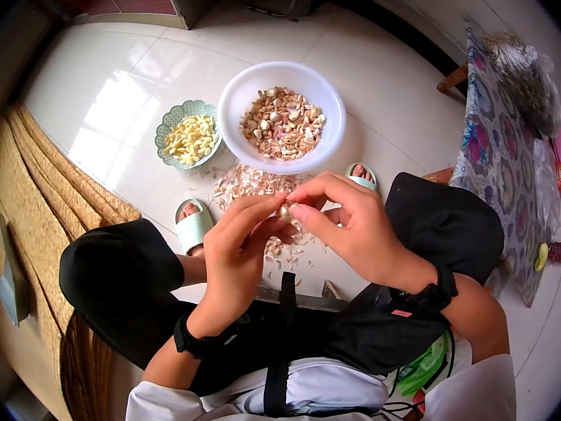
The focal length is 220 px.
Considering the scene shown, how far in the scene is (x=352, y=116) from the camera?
0.632 meters

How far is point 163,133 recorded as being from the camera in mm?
561

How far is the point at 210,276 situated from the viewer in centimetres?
17.8

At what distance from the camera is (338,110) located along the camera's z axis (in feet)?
1.782

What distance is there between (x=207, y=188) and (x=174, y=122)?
23.7 cm

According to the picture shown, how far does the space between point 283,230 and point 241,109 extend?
51.1cm

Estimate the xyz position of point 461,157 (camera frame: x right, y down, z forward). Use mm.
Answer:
(309, -94, 270)

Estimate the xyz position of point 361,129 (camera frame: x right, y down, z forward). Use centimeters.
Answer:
(25.8, -25.9, 63.1)

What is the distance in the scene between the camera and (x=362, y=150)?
24.83 inches

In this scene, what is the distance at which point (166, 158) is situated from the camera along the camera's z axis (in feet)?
1.845

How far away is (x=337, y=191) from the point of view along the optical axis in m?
0.163

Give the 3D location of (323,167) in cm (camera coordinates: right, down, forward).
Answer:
(12.7, -12.5, 62.3)

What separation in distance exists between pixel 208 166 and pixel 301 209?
0.499m

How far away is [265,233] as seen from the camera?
0.194 metres

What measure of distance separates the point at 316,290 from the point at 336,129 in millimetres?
473

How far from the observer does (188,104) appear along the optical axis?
55.9 centimetres
